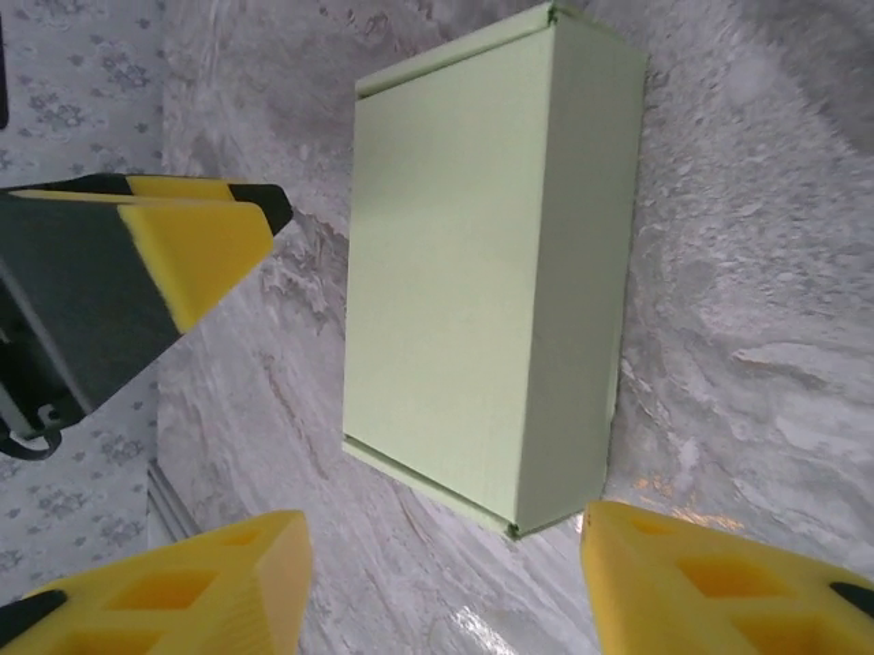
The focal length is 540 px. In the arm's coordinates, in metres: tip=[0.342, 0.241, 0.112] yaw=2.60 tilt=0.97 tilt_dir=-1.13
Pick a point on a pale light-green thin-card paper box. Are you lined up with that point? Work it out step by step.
Pale light-green thin-card paper box: pixel (496, 171)
Spot straight below the gripper: (699, 452)
Error right in the image ≈ -0.035 m
Error up in the image ≈ 0.084 m
Image right, in the arm's axes = (cos(yaw), sin(yaw)) = (cos(2.60), sin(2.60)) = (-0.857, 0.516)
Image up, in the arm's axes = (-sin(yaw), cos(yaw)) = (-0.516, -0.857)
Move = error right · image right + error up · image up = -0.035 · (-0.857, 0.516) + 0.084 · (-0.516, -0.857) = (-0.013, -0.090) m
New position = tip + move = (0.342, 0.241) + (-0.013, -0.090) = (0.329, 0.151) m
Length of the move = √((-0.013)² + (-0.090)²) = 0.091 m
Lined up (within 0.02 m)? 0.091 ≥ 0.02, so no
